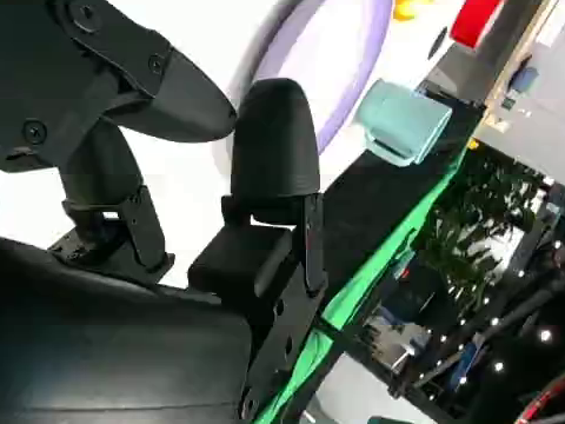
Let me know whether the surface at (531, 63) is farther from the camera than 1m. yes
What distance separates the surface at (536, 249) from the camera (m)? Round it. about 4.62m
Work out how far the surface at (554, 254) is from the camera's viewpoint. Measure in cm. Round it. about 456cm
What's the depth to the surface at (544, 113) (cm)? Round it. about 240cm
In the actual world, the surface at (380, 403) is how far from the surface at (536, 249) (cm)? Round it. about 371cm
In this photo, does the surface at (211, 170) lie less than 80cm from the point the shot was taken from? yes
